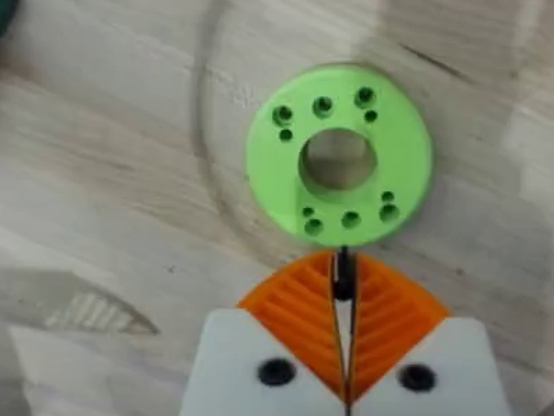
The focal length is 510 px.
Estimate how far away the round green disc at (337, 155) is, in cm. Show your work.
Real size ≈ 8.5 cm
Edge pixels: (275, 93), (403, 221)
Apparent size = √((403 - 275)² + (221 - 93)²) = 181 px
Distance = focal length × real size / apparent size = 510 × 8.5 / 181 = 24.0 cm
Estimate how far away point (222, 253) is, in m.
0.290
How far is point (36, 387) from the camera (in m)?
0.347
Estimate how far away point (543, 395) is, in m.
0.321
